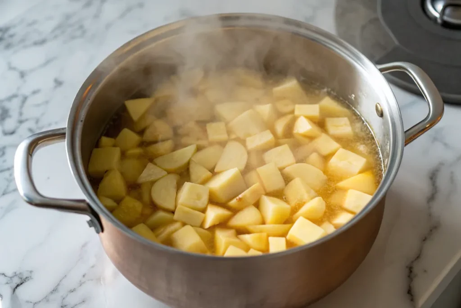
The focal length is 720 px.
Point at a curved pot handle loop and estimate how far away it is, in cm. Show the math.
Position in the image: (30, 186)
Opposite edges: (20, 142), (97, 232)
Span in the image = sqrt((97 - 20)**2 + (232 - 142)**2) = 118 px
Real span ~ 8.1 cm
Depth = focal length * real span / span in the image = 720 * 8.1 / 118 = 49.4 cm
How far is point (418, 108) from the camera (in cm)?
67.1
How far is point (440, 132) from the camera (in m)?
0.654
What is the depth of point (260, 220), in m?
0.557
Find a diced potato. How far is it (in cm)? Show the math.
Position in the image: (270, 229)
Opposite edges: (246, 229), (289, 229)
Span in the image = 289 - 246 = 43 px
Real span ~ 3.2 cm
Depth = focal length * real span / span in the image = 720 * 3.2 / 43 = 53.6 cm
